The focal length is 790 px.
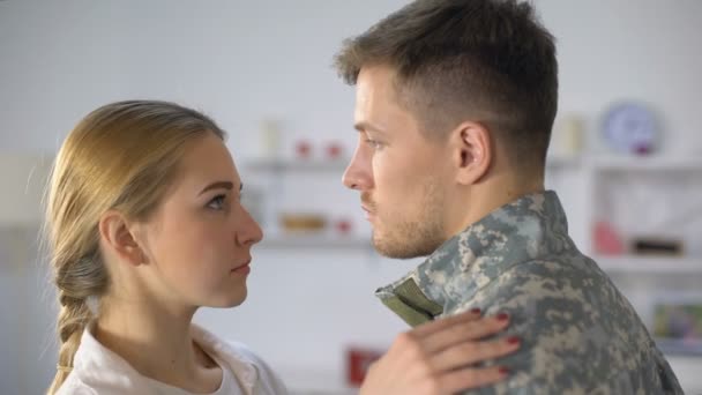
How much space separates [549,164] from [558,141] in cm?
15

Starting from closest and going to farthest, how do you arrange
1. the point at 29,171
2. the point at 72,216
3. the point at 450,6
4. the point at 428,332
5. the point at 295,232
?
the point at 428,332 < the point at 450,6 < the point at 72,216 < the point at 29,171 < the point at 295,232

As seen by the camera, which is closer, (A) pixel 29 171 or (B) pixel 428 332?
(B) pixel 428 332

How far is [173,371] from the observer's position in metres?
1.65

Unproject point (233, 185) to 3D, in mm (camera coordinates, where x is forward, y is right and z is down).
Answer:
(1679, -248, -26)

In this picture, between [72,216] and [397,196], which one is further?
[72,216]

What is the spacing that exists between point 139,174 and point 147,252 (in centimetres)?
16

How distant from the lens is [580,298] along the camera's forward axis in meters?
1.09

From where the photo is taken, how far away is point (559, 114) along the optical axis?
470 cm

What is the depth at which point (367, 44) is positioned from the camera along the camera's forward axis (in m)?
1.41

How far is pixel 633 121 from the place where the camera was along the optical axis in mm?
4570

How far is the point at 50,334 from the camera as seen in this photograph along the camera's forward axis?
17.1 ft

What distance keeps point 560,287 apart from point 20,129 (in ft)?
16.5

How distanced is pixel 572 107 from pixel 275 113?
6.03ft

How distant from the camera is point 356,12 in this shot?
498cm

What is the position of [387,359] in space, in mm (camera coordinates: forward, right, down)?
(1128, 52, 230)

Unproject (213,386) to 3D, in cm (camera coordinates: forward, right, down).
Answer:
(172, -30, 41)

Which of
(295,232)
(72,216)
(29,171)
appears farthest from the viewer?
(295,232)

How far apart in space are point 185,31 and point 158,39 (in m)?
0.19

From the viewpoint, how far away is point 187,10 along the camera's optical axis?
5.21 meters

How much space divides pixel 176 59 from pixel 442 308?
420cm

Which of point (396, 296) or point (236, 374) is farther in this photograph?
point (236, 374)

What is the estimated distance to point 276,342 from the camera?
5164mm
